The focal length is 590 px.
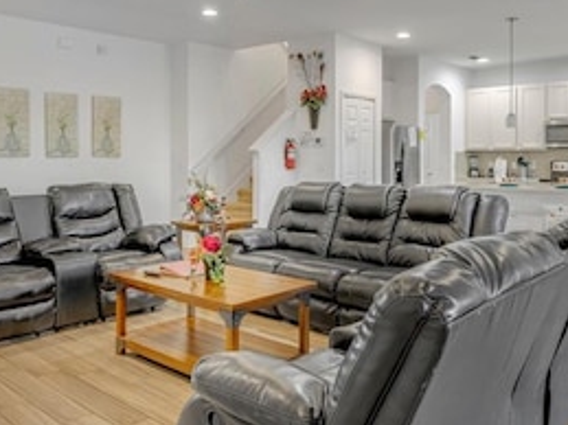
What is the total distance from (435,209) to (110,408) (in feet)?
8.53

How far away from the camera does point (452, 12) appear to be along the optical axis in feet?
19.1

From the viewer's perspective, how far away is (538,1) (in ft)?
17.7

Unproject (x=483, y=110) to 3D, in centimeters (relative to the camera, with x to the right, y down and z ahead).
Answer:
(333, -172, 951)

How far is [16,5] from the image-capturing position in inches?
227

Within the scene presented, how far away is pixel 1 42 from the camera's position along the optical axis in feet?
20.5

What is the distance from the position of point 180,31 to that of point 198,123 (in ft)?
4.23

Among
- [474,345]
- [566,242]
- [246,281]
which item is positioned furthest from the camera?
[246,281]

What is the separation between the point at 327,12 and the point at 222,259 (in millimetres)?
3225

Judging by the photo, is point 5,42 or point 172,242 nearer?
point 172,242

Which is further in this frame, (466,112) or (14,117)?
(466,112)

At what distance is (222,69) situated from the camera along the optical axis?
8.03m

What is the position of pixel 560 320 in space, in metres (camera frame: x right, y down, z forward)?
(1.03, 0.39, 2.18)

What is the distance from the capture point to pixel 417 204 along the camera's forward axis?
4.51m

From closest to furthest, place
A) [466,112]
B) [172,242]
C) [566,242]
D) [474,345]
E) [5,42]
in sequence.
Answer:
[474,345] < [566,242] < [172,242] < [5,42] < [466,112]

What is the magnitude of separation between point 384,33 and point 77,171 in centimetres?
404

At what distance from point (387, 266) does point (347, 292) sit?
55cm

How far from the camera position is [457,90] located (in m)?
9.45

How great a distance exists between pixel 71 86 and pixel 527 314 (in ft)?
20.7

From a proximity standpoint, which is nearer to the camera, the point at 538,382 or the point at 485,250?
the point at 485,250

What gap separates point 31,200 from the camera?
5.26 metres

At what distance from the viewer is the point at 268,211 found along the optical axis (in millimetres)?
7207

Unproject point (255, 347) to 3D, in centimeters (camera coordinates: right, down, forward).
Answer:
(-18, 88, 403)
